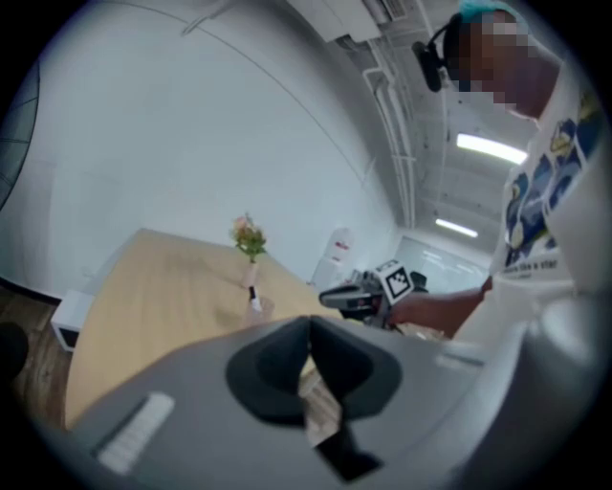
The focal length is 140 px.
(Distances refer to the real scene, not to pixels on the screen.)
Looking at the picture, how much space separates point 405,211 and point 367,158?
2559mm

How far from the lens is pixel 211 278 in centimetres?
54.6

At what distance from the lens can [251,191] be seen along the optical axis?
3.411 feet

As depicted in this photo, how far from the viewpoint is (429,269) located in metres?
4.208

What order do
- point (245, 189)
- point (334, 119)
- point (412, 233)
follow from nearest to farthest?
point (245, 189) < point (334, 119) < point (412, 233)

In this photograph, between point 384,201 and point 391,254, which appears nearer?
point 384,201

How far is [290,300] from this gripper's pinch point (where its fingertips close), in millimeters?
597

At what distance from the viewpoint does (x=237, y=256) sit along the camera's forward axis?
90.9 centimetres

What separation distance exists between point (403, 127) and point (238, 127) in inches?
74.45

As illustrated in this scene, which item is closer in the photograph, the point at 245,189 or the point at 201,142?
the point at 201,142

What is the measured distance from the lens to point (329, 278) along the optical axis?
6.197ft

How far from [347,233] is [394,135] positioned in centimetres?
153.3

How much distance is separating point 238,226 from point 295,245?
1.111m

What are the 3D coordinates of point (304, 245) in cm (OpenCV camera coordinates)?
(-2.7, 0.9, 169.2)

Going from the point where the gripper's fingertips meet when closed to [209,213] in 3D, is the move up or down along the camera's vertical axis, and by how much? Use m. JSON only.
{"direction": "up", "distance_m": 0.267}

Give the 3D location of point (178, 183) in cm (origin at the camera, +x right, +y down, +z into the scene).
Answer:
(-78.7, -37.7, 66.9)

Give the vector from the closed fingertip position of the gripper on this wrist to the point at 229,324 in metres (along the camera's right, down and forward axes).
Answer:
(-0.237, 0.183, 0.253)

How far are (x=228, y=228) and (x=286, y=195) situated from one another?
589 millimetres

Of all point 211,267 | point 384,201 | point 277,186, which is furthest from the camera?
point 384,201

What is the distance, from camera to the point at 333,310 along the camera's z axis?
0.722 m

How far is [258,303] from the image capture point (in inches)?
15.78

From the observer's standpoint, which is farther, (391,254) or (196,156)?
(391,254)

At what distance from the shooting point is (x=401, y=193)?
292.3 centimetres

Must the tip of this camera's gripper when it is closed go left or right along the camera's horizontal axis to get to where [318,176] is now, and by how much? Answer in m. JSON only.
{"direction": "right", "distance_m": 0.122}

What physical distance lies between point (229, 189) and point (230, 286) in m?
0.716

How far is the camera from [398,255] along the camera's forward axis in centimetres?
496.1

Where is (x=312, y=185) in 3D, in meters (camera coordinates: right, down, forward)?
(0.056, -0.628, 1.452)
